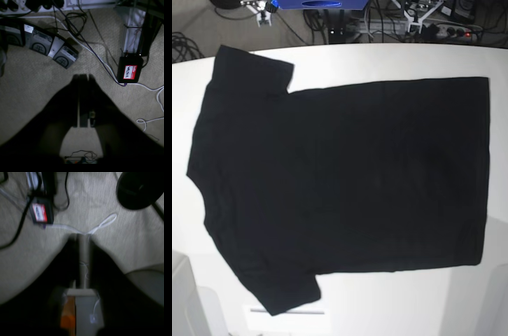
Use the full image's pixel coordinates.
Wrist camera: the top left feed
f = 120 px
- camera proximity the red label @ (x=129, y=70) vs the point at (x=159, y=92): red label @ (x=129, y=70)
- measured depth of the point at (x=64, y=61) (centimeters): 62
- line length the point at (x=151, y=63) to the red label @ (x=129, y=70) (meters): 0.17
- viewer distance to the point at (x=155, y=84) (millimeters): 748
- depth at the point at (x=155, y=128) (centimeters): 99
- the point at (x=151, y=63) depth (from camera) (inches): 26
